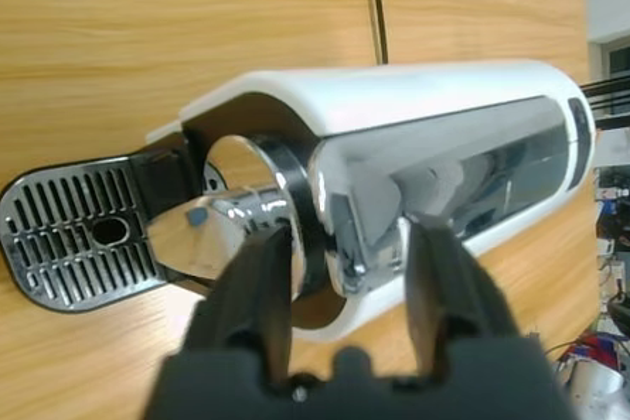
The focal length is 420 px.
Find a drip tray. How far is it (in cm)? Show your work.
Location: (68, 221)
Endpoints: (53, 168), (97, 307)
Size in the image = √((97 − 53)² + (307 − 168)²) = 146 px
True size ≈ 8.3 cm
Depth = focal length × true size ÷ size in the image = 420 × 8.3 ÷ 146 = 23.9 cm
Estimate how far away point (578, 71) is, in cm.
76.9
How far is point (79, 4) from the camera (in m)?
0.253
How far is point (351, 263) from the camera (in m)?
0.136
